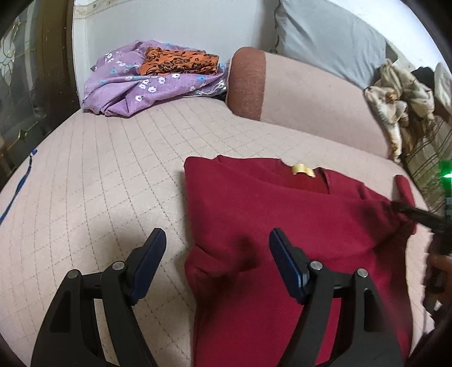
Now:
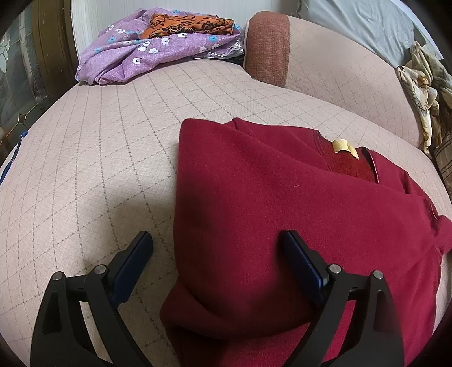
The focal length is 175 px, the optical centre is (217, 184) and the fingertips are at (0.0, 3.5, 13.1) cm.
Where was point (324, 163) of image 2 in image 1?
[285, 183]
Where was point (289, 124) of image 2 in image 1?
[258, 155]
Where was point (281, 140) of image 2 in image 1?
[252, 169]
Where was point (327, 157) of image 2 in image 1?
[287, 178]
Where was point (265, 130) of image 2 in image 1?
[240, 163]
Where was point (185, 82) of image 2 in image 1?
[179, 120]
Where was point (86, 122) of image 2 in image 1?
[101, 150]
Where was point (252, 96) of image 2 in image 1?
[231, 133]
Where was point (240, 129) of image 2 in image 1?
[223, 163]
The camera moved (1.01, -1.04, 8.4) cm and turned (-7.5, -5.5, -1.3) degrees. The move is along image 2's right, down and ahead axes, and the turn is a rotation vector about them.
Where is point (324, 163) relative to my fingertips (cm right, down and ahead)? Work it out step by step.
In image 1: (285, 183)
Lens distortion: too large to triangulate
Depth by eye ~ 16.1 cm
Right of the camera ~ 11.4 cm
Down from the camera ~ -2.3 cm
Offset = (right, down, depth) - fingertips = (11.4, -2.3, 16.1) - (0.0, 3.5, 13.1) = (11.4, -5.8, 3.0) cm
Would the fingertips close on that exact spot? no
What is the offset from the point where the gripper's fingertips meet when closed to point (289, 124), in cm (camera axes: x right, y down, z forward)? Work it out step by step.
In image 1: (258, 155)
Lens distortion: too large to triangulate
Depth by eye ~ 21.7 cm
Right of the camera ~ 9.9 cm
Down from the camera ~ -8.4 cm
Offset = (right, down, depth) - fingertips = (9.9, -8.4, 21.7) - (0.0, 3.5, 13.1) = (9.9, -11.9, 8.6) cm
Would the fingertips close on that exact spot? no
